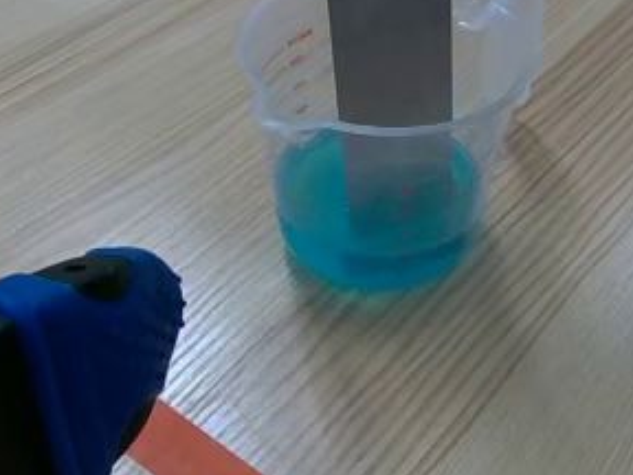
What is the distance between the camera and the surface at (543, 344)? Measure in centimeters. 29.5 cm
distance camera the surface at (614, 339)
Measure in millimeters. 295 mm
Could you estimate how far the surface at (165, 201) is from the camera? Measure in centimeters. 35.0 cm
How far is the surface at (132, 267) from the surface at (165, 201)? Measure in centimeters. 25.2 cm
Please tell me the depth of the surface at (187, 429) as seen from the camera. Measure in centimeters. 27.8 cm
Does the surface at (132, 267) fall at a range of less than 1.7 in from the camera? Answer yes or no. No
